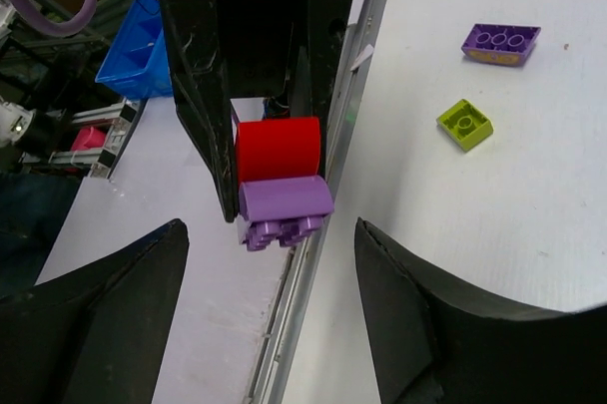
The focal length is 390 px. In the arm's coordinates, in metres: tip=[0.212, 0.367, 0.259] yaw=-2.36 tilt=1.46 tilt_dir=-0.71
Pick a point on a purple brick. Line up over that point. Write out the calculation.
Purple brick: pixel (497, 44)
Going straight down, the gripper lands at: (271, 227)
Offset right in the image ≈ 0.112 m
Offset up in the image ≈ 0.251 m
Image right, in the arm's axes = (cos(yaw), sin(yaw)) = (cos(-2.36), sin(-2.36)) = (-0.710, -0.704)
Image up, in the arm's axes = (-sin(yaw), cos(yaw)) = (0.704, -0.710)
Move = offset right × image right + offset up × image up = 0.112 × (-0.710, -0.704) + 0.251 × (0.704, -0.710) = (0.097, -0.257) m
New position = tip + move = (0.212, 0.367) + (0.097, -0.257) = (0.309, 0.110) m
Distance to move = √(0.097² + (-0.257)²) = 0.275 m
Already lined up (within 0.02 m)? 0.275 ≥ 0.02, so no
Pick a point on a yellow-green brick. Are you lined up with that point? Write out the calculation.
Yellow-green brick: pixel (463, 123)
Going straight down, the gripper lands at: (271, 227)
Offset right in the image ≈ 0.062 m
Offset up in the image ≈ 0.182 m
Image right, in the arm's axes = (cos(yaw), sin(yaw)) = (cos(-2.36), sin(-2.36)) = (-0.710, -0.704)
Image up, in the arm's axes = (-sin(yaw), cos(yaw)) = (0.704, -0.710)
Move = offset right × image right + offset up × image up = 0.062 × (-0.710, -0.704) + 0.182 × (0.704, -0.710) = (0.084, -0.173) m
New position = tip + move = (0.212, 0.367) + (0.084, -0.173) = (0.296, 0.194) m
Distance to move = √(0.084² + (-0.173)²) = 0.192 m
Lined up (within 0.02 m)? 0.192 ≥ 0.02, so no
